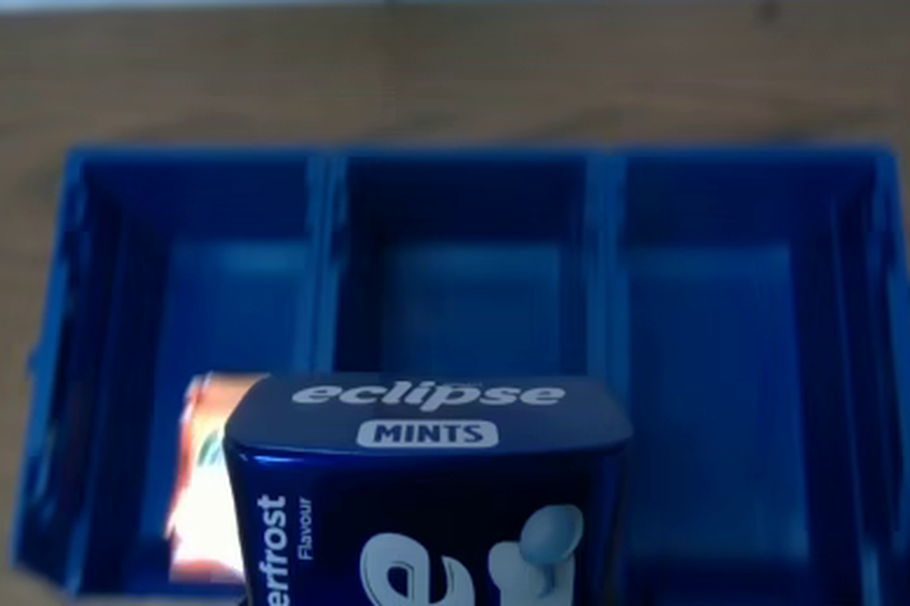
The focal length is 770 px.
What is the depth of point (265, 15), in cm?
38.0
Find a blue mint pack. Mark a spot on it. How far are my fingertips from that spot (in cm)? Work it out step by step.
Where the fingertips would meet: pixel (452, 596), depth ≈ 9.9 cm
Blue mint pack: pixel (424, 485), depth ≈ 6.0 cm
Forward = object depth - fingertip depth = 6.0 - 9.9 = -3.9 cm
Right of the fingertips ≈ -0.2 cm
Down from the fingertips ≈ -2.1 cm
Straight-line distance = sqrt(forward^2 + right^2 + down^2) = sqrt((-3.9)^2 + (-0.2)^2 + (-2.1)^2) = 4.4 cm
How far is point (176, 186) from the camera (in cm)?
29.3
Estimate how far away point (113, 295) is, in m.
0.30
